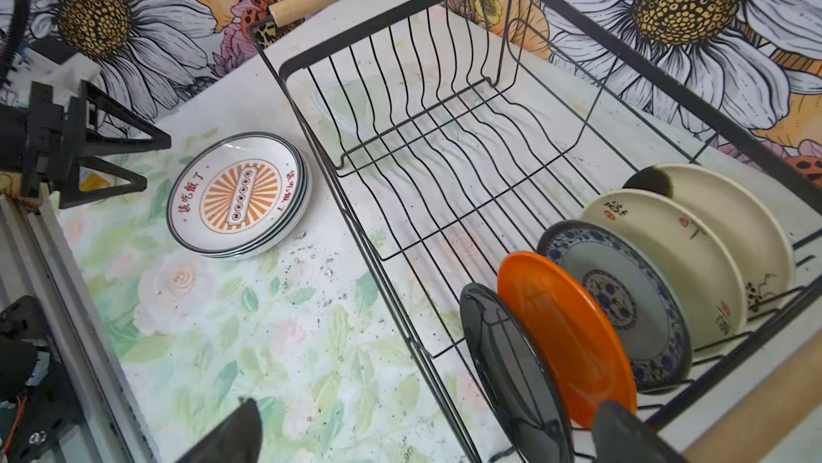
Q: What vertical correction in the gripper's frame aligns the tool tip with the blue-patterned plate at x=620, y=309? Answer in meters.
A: 0.107 meters down
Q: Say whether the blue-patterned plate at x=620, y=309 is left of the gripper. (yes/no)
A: no
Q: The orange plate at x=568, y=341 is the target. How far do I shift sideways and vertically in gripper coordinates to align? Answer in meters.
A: 0.122 meters right, 0.124 meters down
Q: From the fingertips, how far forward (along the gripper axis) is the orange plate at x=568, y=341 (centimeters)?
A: about 15.4 centimeters
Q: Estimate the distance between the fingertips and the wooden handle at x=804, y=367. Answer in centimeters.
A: about 19.4 centimeters
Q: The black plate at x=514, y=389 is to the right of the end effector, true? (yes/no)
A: yes
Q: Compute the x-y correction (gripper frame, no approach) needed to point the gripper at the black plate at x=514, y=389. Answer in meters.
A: 0.073 meters right, 0.149 meters down
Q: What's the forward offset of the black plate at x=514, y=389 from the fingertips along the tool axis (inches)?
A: about 5.1 inches
